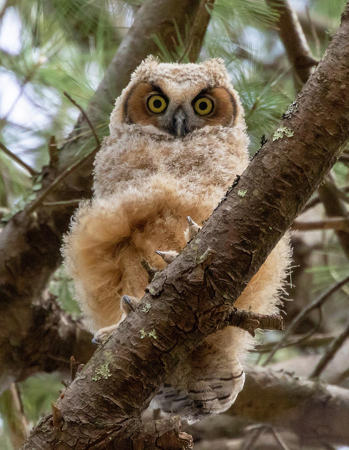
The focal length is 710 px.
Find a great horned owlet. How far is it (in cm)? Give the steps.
Location: (155, 206)
Edges: (155, 59), (183, 416)
Apparent size = sqrt((183 - 155)^2 + (416 - 59)^2) = 358 px
True size: about 37.0 cm
Distance = focal length * true size / apparent size = 710 * 37.0 / 358 = 73.4 cm
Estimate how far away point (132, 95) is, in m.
0.799
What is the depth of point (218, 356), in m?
0.717
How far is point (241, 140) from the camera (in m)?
0.779
